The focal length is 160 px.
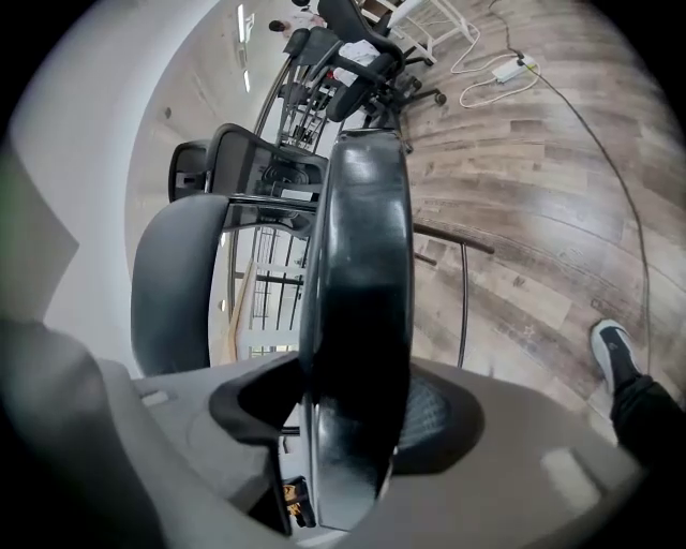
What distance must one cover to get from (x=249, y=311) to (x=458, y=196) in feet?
3.575

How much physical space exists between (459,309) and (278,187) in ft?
3.198

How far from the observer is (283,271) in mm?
1431

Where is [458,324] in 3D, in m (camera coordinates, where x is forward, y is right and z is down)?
(0.528, 0.431, 0.195)

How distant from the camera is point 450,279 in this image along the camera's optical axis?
583 millimetres

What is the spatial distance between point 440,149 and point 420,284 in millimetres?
700

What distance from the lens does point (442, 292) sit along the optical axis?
24.01 inches

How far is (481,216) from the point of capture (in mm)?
476

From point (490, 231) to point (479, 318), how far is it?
1.026 ft

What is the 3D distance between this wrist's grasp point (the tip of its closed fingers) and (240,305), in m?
0.793

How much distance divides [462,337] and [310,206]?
65.2cm

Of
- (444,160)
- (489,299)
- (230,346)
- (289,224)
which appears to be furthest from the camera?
(289,224)

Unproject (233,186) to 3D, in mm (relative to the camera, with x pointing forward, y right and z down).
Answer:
(596, -513, -399)

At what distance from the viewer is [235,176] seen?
0.578m

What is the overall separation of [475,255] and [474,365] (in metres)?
0.397

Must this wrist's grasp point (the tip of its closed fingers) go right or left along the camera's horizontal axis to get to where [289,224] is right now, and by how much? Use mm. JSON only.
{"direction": "left", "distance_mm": 330}

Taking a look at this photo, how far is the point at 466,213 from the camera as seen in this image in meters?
0.530

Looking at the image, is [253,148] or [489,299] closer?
[489,299]

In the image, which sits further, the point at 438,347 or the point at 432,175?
the point at 432,175

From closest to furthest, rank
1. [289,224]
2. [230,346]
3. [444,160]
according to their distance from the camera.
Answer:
1. [230,346]
2. [444,160]
3. [289,224]

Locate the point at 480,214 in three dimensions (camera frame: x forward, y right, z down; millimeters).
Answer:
(480, 507, -219)

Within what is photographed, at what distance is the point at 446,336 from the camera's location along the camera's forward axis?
22.09 inches

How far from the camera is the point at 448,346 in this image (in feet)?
1.786

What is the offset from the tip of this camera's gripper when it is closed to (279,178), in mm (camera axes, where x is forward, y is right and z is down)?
(633, -340, -551)

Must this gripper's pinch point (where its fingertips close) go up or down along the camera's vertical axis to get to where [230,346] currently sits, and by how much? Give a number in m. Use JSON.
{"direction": "down", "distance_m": 0.239}

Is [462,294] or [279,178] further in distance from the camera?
[279,178]

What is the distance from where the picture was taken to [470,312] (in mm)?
490
